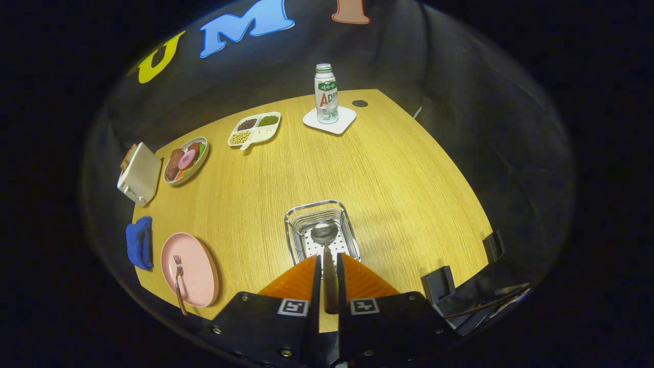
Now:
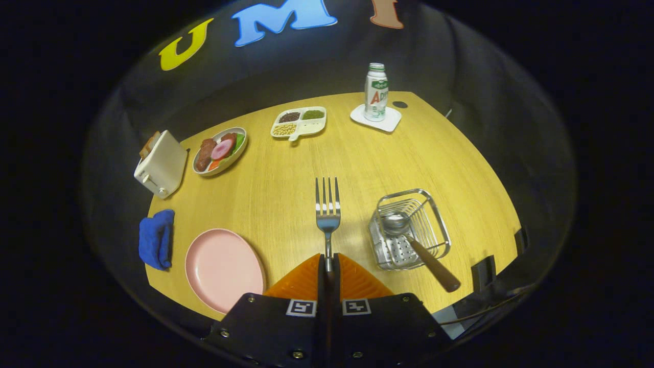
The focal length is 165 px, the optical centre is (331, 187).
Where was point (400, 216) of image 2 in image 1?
[327, 225]
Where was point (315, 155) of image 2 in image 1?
[263, 162]
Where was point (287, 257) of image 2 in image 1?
[234, 258]
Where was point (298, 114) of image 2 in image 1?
[255, 121]
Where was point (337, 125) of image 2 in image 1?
[289, 131]
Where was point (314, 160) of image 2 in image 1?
[262, 167]
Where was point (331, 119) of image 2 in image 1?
[285, 124]
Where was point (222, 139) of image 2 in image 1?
[188, 149]
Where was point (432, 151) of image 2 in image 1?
[384, 151]
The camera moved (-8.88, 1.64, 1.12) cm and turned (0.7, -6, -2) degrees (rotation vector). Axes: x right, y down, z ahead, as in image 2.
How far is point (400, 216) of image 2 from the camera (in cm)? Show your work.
Same point in image 1: (327, 225)
Lens distortion: too large to triangulate
Depth ≈ 24.6 cm
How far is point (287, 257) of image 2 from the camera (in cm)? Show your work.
Same point in image 1: (234, 258)
Lens distortion: too large to triangulate
Depth ≈ 25.3 cm
